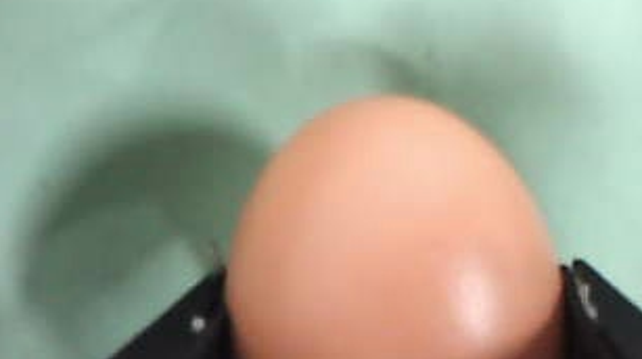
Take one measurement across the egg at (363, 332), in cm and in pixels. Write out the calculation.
Physical size ≈ 3.9 cm
Opposite edges: (233, 332), (563, 332)
Size in pixels = 563 − 233 = 330 px
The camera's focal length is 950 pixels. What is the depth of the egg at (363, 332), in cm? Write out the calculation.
Depth = focal length × physical size ÷ size in pixels = 950 × 3.9 ÷ 330 = 11.2 cm
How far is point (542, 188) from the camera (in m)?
0.15
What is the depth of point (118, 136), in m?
0.14
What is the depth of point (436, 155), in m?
0.11
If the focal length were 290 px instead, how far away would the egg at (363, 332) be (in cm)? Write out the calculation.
Depth = focal length × physical size ÷ size in pixels = 290 × 3.9 ÷ 330 = 3.4 cm
